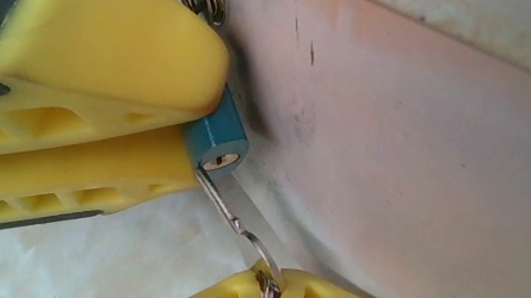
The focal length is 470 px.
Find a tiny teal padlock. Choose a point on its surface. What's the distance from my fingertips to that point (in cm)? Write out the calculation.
Where the fingertips would meet: at (265, 297), depth: about 9.3 cm
Tiny teal padlock: at (216, 138), depth: about 9.0 cm
Ahead = object depth - fingertip depth = 9.0 - 9.3 = -0.3 cm
Right of the fingertips: about -0.9 cm
Down from the fingertips: about -3.2 cm
Distance = sqrt(ahead^2 + right^2 + down^2) = sqrt((-0.3)^2 + (-0.9)^2 + (-3.2)^2) = 3.3 cm
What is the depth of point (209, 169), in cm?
9.9
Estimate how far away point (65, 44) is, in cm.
7.0
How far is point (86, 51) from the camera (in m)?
0.072
